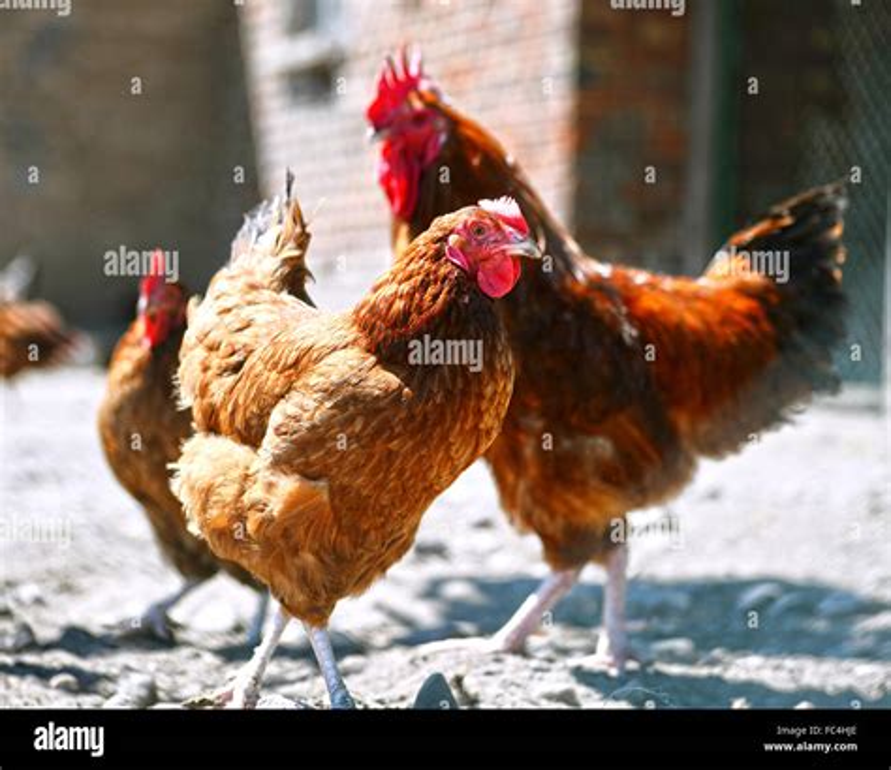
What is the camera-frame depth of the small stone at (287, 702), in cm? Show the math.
Edge pixels: (256, 707), (312, 708)
True size parallel to the image plane ≈ 15.9 cm
Size in the image = sqrt((312 - 256)^2 + (708 - 707)^2) = 56 px
Focal length ≈ 1140 px
Distance from the camera = focal length * true size / size in the image = 1140 * 15.9 / 56 = 323.7 cm
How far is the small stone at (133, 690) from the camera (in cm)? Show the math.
Edge pixels: (104, 702), (156, 702)
True size parallel to the image plane ≈ 16.7 cm
Size in the image = 156 - 104 = 52 px
Distance from the camera = focal length * true size / size in the image = 1140 * 16.7 / 52 = 366.1 cm
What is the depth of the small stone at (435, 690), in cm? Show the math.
Edge pixels: (411, 705), (459, 705)
True size parallel to the image plane ≈ 14.4 cm
Size in the image = 459 - 411 = 48 px
Distance from the camera = focal length * true size / size in the image = 1140 * 14.4 / 48 = 342.0 cm
